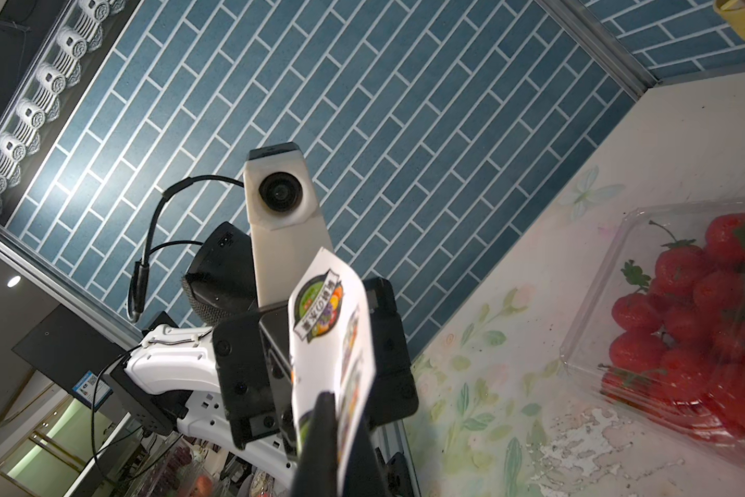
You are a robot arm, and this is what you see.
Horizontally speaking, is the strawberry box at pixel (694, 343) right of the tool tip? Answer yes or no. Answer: yes
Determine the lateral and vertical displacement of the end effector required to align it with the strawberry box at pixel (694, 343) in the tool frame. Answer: right: 30.5 centimeters, down: 14.1 centimeters
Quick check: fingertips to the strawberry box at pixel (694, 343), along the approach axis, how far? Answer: 15.4 centimeters
